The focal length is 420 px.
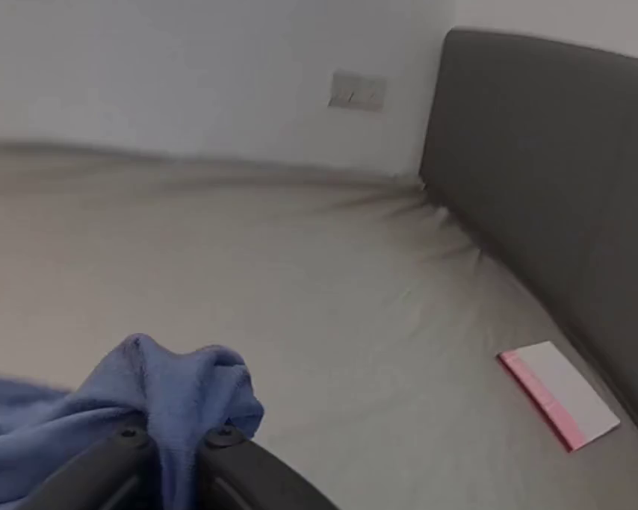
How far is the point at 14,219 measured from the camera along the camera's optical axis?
0.71 metres

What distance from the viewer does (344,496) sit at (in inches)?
16.29

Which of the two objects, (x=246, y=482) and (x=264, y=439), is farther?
(x=264, y=439)

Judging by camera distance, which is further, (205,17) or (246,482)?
(205,17)

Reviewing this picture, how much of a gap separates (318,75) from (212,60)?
319 millimetres

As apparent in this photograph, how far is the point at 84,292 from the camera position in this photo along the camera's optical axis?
23.06 inches

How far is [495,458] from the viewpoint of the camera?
1.622ft

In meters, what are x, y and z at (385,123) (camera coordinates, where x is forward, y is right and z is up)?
(1.333, 0.229, 0.411)

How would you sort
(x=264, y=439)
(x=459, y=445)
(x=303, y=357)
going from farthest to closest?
(x=303, y=357) > (x=459, y=445) > (x=264, y=439)

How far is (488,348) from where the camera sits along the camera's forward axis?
0.69 metres

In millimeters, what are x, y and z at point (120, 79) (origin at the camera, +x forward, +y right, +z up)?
(1061, -552, 517)

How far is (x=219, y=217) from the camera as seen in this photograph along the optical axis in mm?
907

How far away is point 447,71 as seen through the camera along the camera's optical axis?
1.19m

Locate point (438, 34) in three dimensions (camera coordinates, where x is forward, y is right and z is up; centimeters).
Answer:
(122.9, 42.2, 67.4)

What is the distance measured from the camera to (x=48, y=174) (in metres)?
0.93

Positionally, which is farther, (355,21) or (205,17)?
(355,21)

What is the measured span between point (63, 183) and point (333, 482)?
90.8cm

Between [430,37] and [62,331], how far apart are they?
4.242ft

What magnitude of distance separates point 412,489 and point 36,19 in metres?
1.38

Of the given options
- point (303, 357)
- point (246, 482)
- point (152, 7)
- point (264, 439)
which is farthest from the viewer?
point (152, 7)

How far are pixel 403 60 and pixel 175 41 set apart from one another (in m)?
0.70

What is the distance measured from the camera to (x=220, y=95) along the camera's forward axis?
1.16 meters

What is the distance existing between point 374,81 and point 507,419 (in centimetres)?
102.9
